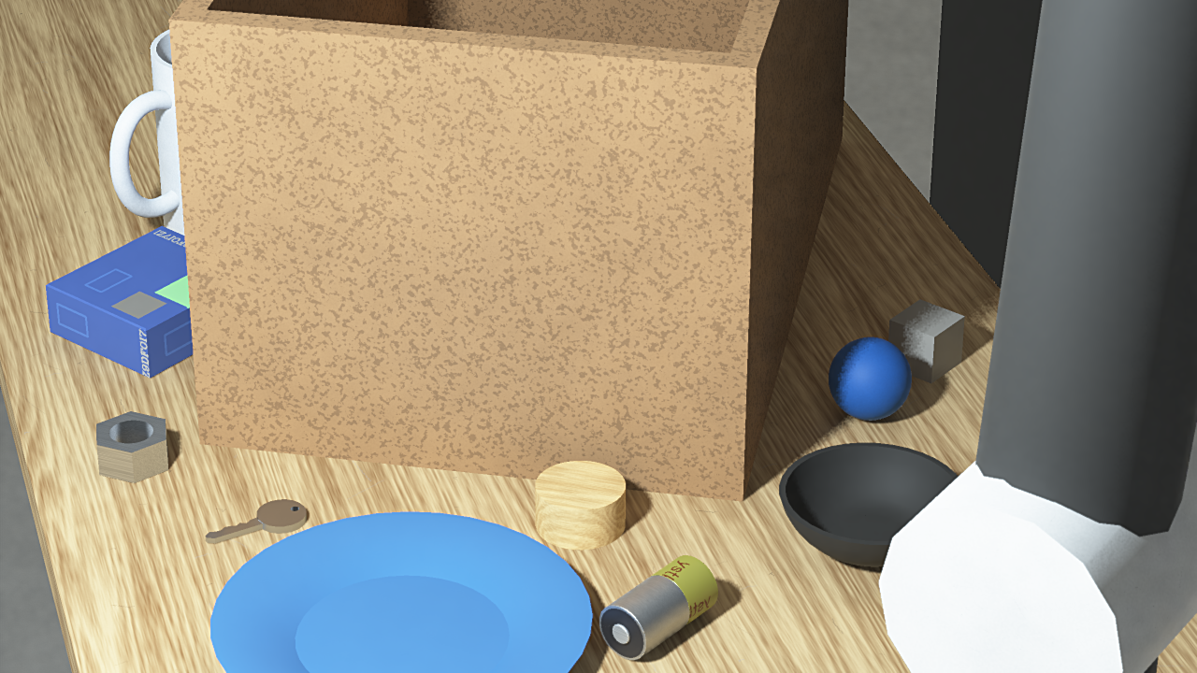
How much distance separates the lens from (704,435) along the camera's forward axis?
1420mm

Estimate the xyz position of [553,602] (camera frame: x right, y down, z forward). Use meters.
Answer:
(-0.020, 0.115, 1.344)

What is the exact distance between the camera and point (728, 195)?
1.356m

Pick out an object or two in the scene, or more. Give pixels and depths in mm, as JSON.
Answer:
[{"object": "cylinder", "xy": [580, 505], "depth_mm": 1393}, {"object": "key", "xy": [266, 520], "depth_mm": 1413}]

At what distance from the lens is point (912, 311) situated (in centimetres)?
153.4

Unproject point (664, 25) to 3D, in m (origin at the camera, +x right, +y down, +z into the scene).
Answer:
(0.037, -0.173, 1.728)

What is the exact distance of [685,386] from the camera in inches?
55.48

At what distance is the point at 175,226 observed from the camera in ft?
5.396

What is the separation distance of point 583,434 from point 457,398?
6.0cm

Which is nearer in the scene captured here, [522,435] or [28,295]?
[522,435]

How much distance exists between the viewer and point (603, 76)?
1.339 metres

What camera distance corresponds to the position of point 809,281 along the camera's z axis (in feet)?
5.294

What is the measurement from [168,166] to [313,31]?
29.5 centimetres

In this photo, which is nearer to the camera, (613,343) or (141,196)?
(613,343)

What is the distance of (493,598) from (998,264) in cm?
89.4

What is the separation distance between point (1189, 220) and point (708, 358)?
0.460 m

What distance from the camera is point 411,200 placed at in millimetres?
1388

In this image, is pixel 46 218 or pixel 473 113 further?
pixel 46 218
